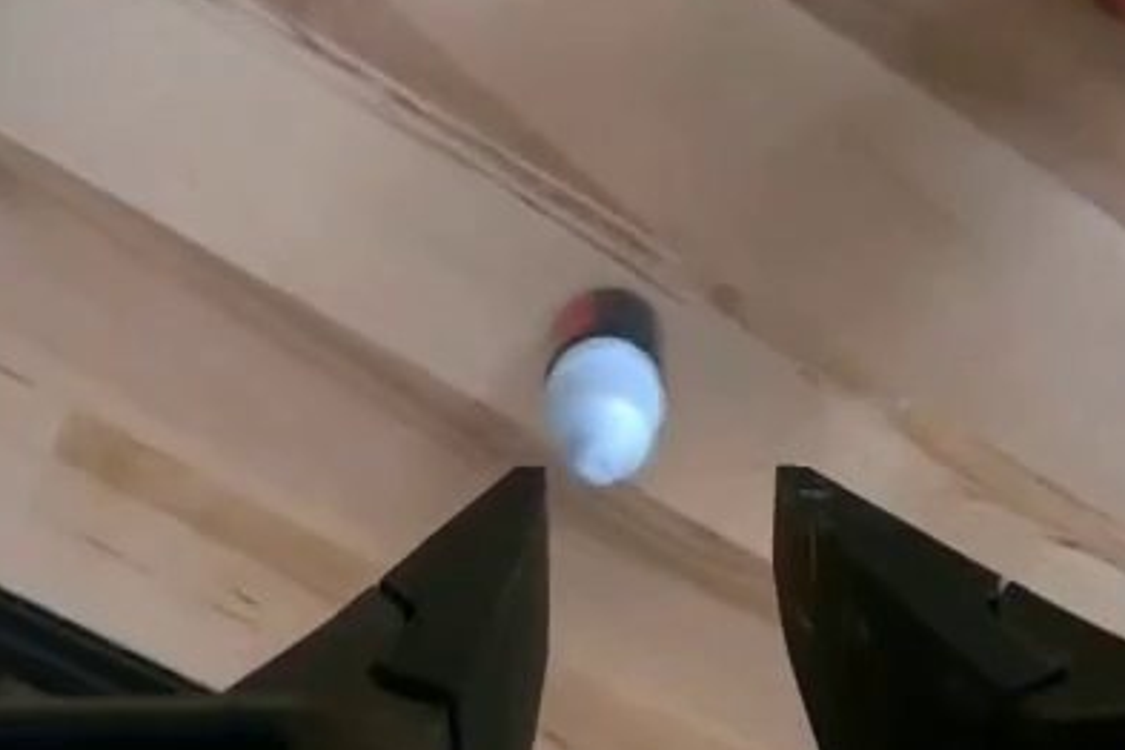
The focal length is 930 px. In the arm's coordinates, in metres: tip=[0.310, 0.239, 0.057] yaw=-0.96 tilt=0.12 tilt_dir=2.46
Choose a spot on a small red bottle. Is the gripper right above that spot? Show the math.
Small red bottle: pixel (599, 382)
Spot straight below the gripper: (683, 317)
Error right in the picture ≈ -0.011 m
Error up in the picture ≈ 0.003 m
Picture right, in the arm's axes = (cos(yaw), sin(yaw)) = (cos(-0.96), sin(-0.96)) = (0.574, -0.819)
Picture up, in the arm's axes = (-sin(yaw), cos(yaw)) = (0.819, 0.574)
Move = error right × picture right + error up × picture up = -0.011 × (0.574, -0.819) + 0.003 × (0.819, 0.574) = (-0.004, 0.011) m
Goal = tip + move = (0.310, 0.239) + (-0.004, 0.011) = (0.306, 0.250) m
Distance to move = √((-0.004)² + 0.011²) = 0.012 m
Lined up (within 0.02 m)? 0.012 < 0.02, so yes
